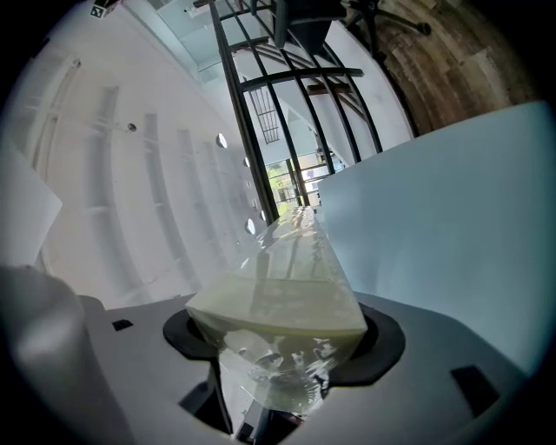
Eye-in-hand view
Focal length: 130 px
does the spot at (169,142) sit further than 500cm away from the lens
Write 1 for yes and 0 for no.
0
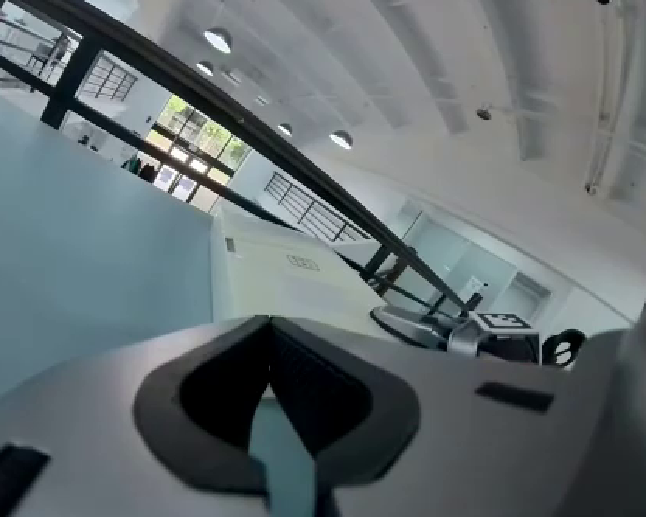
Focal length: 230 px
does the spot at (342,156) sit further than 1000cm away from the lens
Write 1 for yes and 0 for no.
0
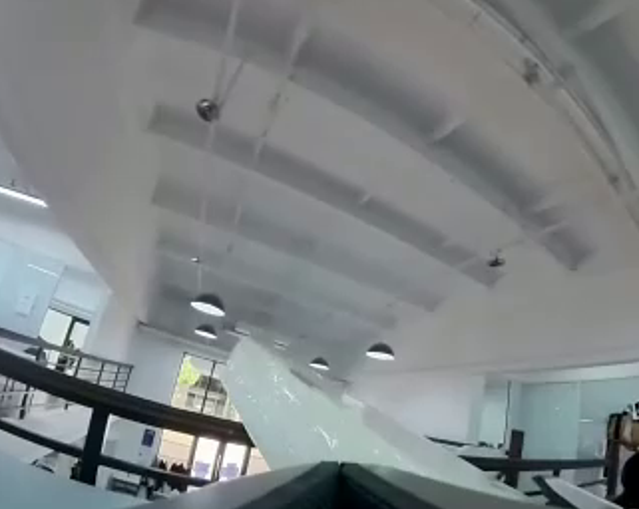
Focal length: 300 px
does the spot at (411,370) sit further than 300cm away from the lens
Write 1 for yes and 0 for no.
1
